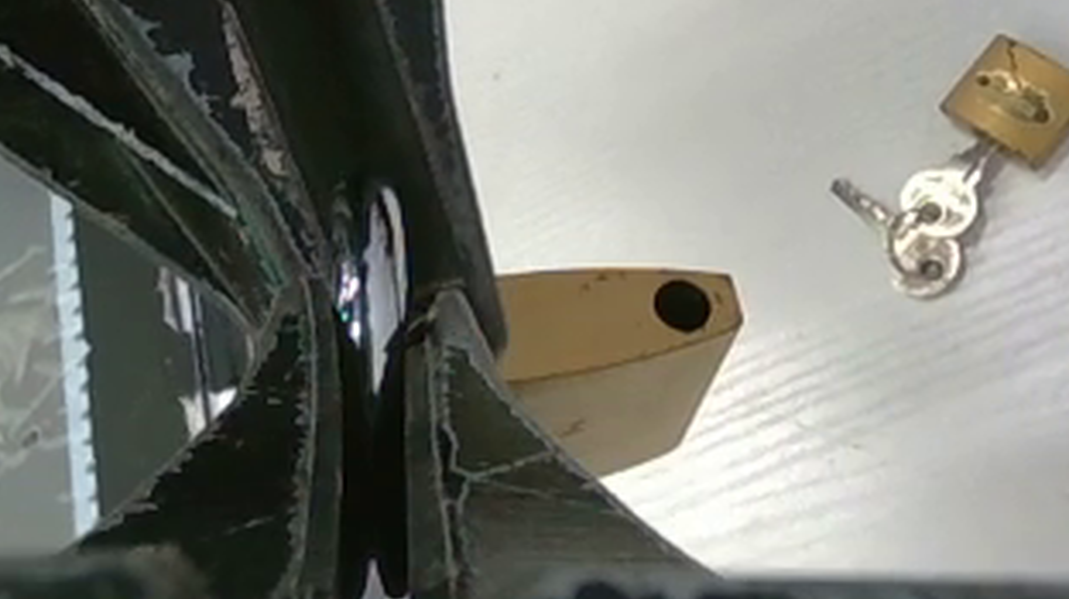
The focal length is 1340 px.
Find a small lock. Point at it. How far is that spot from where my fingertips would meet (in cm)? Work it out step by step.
Where the fingertips would meet: at (384, 313), depth ≈ 14.9 cm
Small lock: at (1022, 97), depth ≈ 35.2 cm
Forward = object depth − fingertip depth = 35.2 − 14.9 = 20.3 cm
Right of the fingertips ≈ 16.6 cm
Down from the fingertips ≈ -3.4 cm
Straight-line distance = √(forward² + right² + down²) = √(20.3² + 16.6² + (-3.4)²) = 26.4 cm
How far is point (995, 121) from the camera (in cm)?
35.5
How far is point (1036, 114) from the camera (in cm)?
34.9
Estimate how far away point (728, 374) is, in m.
0.38
